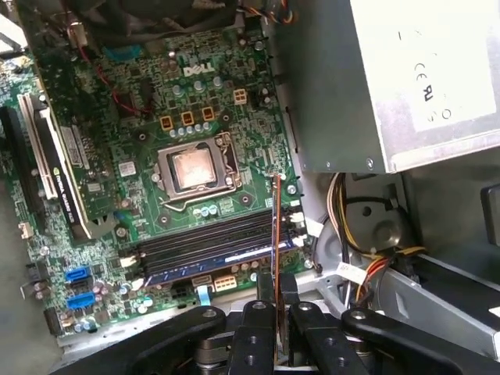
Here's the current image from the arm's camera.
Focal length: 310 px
Estimate where the processor socket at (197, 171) is relative to the camera in 3D, returning x, y, z in centimeters with axes x right, y down, z forward.
[-4.6, -1.7, 27.0]
